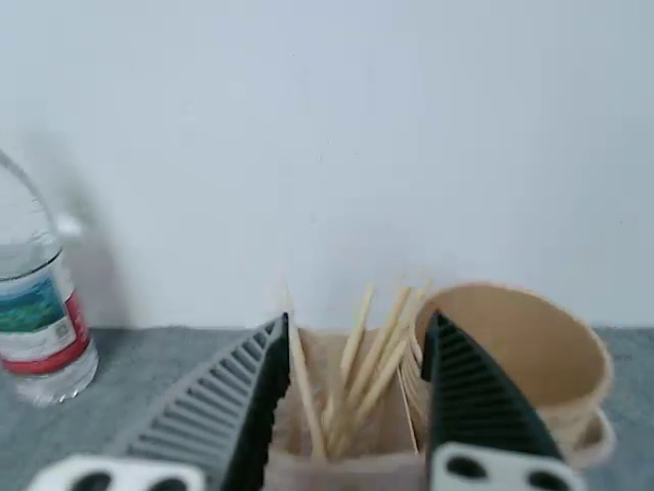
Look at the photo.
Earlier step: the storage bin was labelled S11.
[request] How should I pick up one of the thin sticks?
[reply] Grip a single stick gently near its upper end and lift it straight up so the others stay put.
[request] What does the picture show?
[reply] A robot gripper reaches toward a container of thin wooden sticks beside a tan cup, with a clear plastic bottle on the left against a white wall.
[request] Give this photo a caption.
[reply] A gripper closes in on a holder of wooden sticks on a grey surface.
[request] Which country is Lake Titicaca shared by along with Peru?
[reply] Bolivia
[request] Is the spot at (x=179, y=333) or is the bottle @ (x=36, y=317) the farther one from the camera?
[reply] the spot at (x=179, y=333)
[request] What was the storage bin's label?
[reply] The storage bin was labelled S11.
[request] The spot at (x=15, y=242) — depth?
[reply] 33.2cm
